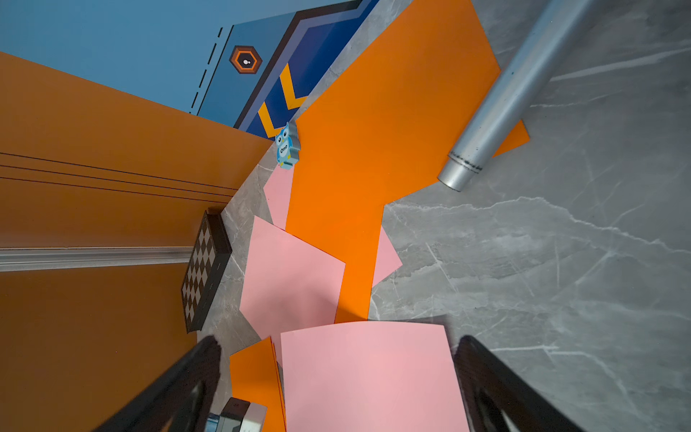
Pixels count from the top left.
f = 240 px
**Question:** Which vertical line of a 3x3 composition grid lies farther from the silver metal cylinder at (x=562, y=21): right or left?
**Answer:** Left

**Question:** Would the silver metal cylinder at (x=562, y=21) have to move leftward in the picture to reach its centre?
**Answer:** Yes

